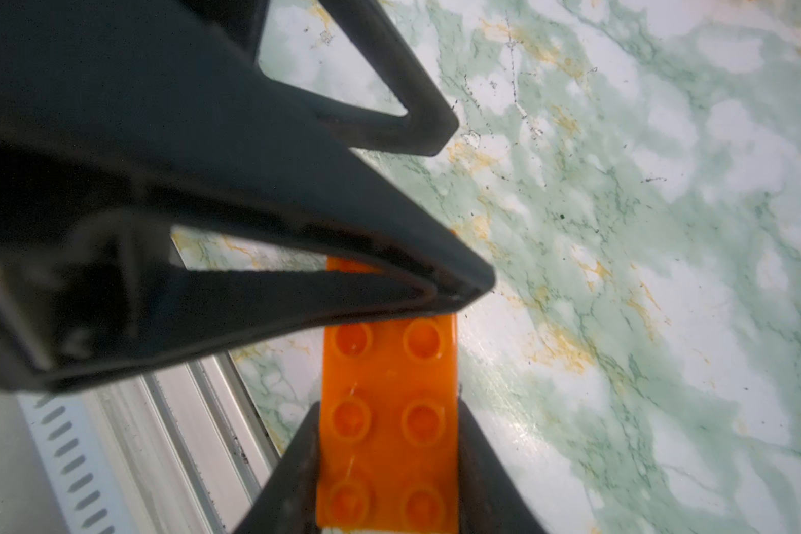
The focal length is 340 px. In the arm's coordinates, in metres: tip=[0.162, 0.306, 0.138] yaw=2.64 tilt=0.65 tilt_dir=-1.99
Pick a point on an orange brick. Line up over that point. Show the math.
Orange brick: at (390, 420)
Spot straight below the gripper: (394, 423)
Error right in the image: about -0.002 m
Error up in the image: about 0.007 m
Image right, in the arm's axes = (cos(yaw), sin(yaw)) = (cos(2.64), sin(2.64)) = (-0.877, 0.481)
Image up, in the arm's axes = (-sin(yaw), cos(yaw)) = (-0.481, -0.877)
Move = error right * image right + error up * image up = -0.002 * (-0.877, 0.481) + 0.007 * (-0.481, -0.877) = (-0.002, -0.007) m
New position = tip + move = (0.162, 0.306) + (-0.002, -0.007) = (0.160, 0.299) m
Distance to move = sqrt((-0.002)^2 + (-0.007)^2) = 0.007 m
Lined up before the move (within 0.02 m)? 0.007 < 0.02, so yes
